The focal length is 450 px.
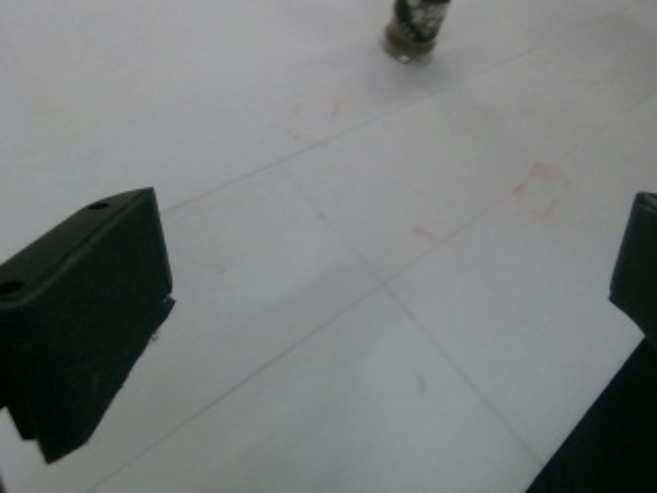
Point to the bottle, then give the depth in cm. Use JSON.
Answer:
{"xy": [415, 27], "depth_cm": 30.1}

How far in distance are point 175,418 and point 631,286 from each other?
0.16 metres

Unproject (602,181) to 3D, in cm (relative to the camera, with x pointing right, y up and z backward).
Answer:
(18.7, 4.4, -28.9)

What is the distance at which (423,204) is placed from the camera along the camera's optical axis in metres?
0.25

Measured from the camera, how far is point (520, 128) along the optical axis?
1.002 feet

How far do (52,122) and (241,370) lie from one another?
17.0 centimetres

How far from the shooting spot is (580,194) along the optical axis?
0.915 ft

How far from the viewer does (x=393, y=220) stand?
0.24 metres

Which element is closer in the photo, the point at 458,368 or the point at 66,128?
the point at 458,368

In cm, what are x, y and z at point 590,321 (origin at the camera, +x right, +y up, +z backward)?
(14.1, -4.0, -22.8)

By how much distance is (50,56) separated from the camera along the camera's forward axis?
0.890 ft

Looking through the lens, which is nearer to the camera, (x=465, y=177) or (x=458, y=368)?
(x=458, y=368)

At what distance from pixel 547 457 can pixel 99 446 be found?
181 millimetres

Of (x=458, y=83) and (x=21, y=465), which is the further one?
(x=458, y=83)

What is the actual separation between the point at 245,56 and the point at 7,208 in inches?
6.51

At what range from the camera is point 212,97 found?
0.897ft

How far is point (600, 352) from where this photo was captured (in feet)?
0.72

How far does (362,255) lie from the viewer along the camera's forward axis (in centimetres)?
22.9
